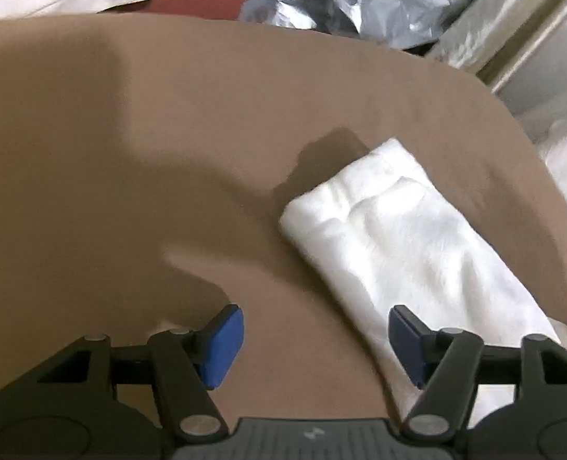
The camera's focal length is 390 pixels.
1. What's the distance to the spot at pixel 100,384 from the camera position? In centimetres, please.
7.5 centimetres
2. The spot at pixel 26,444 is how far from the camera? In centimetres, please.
5.0 centimetres
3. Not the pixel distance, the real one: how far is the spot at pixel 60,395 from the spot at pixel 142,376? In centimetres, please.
2.9 centimetres
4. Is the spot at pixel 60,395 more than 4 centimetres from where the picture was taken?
Yes
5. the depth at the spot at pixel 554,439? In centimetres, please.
4.7 centimetres
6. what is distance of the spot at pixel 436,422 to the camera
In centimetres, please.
6.0 centimetres
